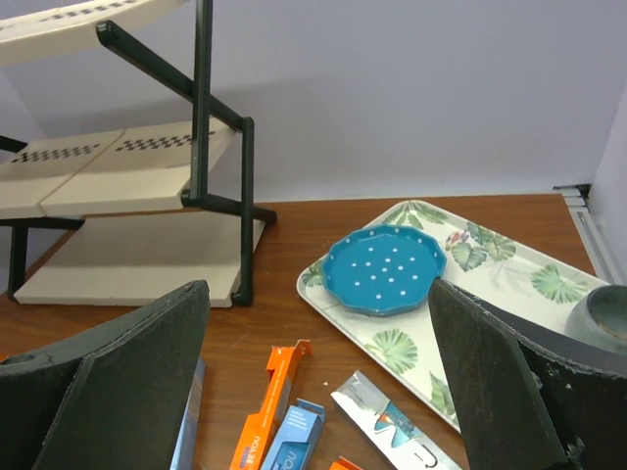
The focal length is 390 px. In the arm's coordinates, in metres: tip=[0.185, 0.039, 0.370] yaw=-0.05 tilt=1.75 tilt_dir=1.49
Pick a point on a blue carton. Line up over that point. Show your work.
Blue carton: at (299, 433)
Spot straight below the gripper: below the image
Error right in the image ≈ -0.091 m
Error up in the image ≈ 0.091 m
Image right, in the arm's axes = (cos(yaw), sin(yaw)) = (cos(-0.05), sin(-0.05)) = (0.999, -0.050)
Image up, in the arm's axes = (-sin(yaw), cos(yaw)) = (0.050, 0.999)
Move = error right · image right + error up · image up = -0.091 · (0.999, -0.050) + 0.091 · (0.050, 0.999) = (-0.086, 0.095) m
Goal = tip + move = (0.185, 0.039) + (-0.086, 0.095) = (0.099, 0.134) m
Distance to move = √((-0.086)² + 0.095²) = 0.128 m
Lined up to begin with (within 0.02 m)? 0.128 ≥ 0.02, so no
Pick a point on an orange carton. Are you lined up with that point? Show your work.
Orange carton: at (256, 438)
Spot straight below the gripper: below the image
Error right in the image ≈ -0.140 m
Error up in the image ≈ 0.087 m
Image right, in the arm's axes = (cos(yaw), sin(yaw)) = (cos(-0.05), sin(-0.05)) = (0.999, -0.050)
Image up, in the arm's axes = (-sin(yaw), cos(yaw)) = (0.050, 0.999)
Move = error right · image right + error up · image up = -0.140 · (0.999, -0.050) + 0.087 · (0.050, 0.999) = (-0.136, 0.094) m
Goal = tip + move = (0.185, 0.039) + (-0.136, 0.094) = (0.049, 0.133) m
Distance to move = √((-0.136)² + 0.094²) = 0.165 m
Lined up (within 0.02 m)? 0.165 ≥ 0.02, so no
